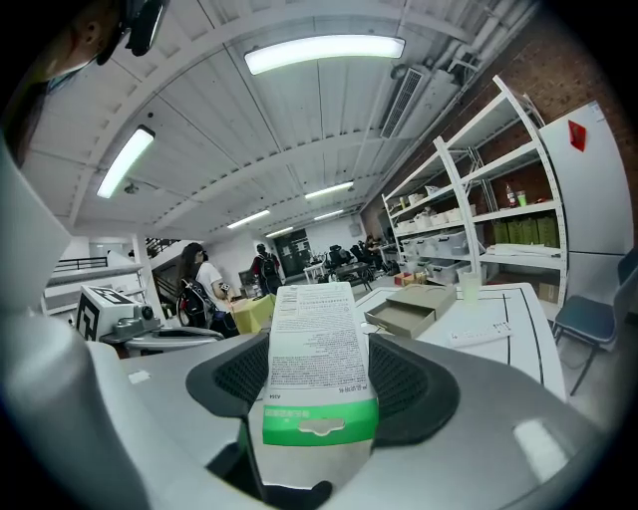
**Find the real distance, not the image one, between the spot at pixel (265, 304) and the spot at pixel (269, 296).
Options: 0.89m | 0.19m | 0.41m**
0.19m

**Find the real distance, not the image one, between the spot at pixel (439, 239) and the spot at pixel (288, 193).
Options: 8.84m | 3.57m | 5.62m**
3.57m

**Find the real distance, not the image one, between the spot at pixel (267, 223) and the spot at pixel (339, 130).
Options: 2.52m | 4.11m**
4.11m

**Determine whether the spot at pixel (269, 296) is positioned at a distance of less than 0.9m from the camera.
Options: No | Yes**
No

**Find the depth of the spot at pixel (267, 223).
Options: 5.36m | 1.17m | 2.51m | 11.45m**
5.36m

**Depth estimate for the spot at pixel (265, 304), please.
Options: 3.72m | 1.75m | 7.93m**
1.75m

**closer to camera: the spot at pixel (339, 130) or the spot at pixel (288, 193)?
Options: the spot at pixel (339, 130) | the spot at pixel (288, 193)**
the spot at pixel (339, 130)

